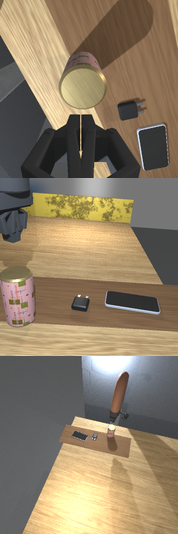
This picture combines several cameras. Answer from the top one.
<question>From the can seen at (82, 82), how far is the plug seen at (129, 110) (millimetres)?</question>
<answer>184</answer>
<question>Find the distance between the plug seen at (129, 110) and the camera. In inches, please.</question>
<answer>13</answer>
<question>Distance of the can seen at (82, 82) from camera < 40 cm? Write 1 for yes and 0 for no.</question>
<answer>1</answer>
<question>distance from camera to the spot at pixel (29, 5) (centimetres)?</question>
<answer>25</answer>
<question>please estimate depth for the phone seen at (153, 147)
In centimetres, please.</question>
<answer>39</answer>
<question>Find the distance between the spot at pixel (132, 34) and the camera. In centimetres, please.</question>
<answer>29</answer>
